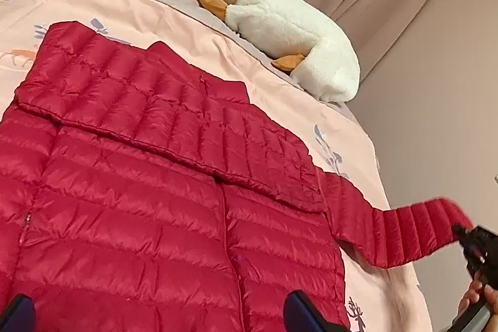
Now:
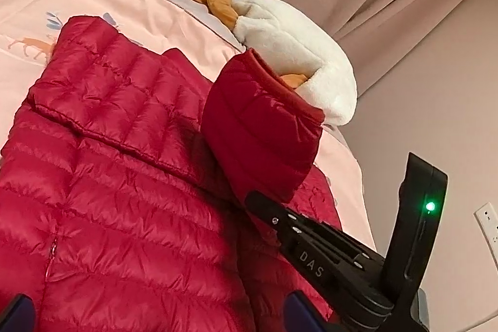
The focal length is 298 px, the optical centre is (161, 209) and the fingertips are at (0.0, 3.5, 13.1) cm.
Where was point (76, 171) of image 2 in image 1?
[53, 154]
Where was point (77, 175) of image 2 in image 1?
[53, 157]
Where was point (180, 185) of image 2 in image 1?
[158, 160]
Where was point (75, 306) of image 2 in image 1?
[44, 267]
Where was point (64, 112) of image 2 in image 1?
[43, 106]
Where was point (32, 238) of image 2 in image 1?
[8, 210]
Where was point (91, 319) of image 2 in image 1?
[59, 278]
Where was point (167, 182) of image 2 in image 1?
[143, 159]
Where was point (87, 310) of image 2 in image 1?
[55, 270]
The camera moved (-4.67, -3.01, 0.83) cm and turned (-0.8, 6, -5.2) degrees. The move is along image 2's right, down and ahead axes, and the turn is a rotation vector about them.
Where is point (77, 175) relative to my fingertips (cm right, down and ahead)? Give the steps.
Same point in image 1: (53, 157)
Lens distortion: too large to triangulate
Depth ≈ 21.4 cm
Right of the camera ≈ -6.2 cm
Down from the camera ≈ -2.5 cm
Offset = (right, down, depth) - fingertips = (-6.2, -2.5, 21.4) - (0.0, 3.5, 13.1) = (-6.2, -6.0, 8.3) cm
Between the fingers? no
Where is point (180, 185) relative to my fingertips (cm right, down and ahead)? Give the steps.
Same point in image 1: (158, 160)
Lens distortion: small
Without the rotation = (158, 160) rotated by (0.8, -6, 5.2) degrees = (131, 154)
Parallax in x = 131 - 180 = -49 px
Pixels from centre = 131 - 161 = -30 px
Depth = (focal length × move right - pixels from centre × move ahead) / parallax = (298 × (-4.67) - (-30) × 0.83) / (-49) = (-1391.66 - (-24.9)) / (-49) = -1366.76 / (-49) = 27.9 cm
Right of the camera = (x - centre x) × depth / focal length = (180 - 161) × 27.9 / 298 = 1.8 cm
Down from the camera = (y - centre y) × depth / focal length = (185 - 209) × 27.9 / 298 = -2.2 cm
Offset = (right, down, depth) - fingertips = (1.8, -2.2, 27.9) - (0.0, 3.5, 13.1) = (1.8, -5.7, 14.8) cm
Between the fingers? no
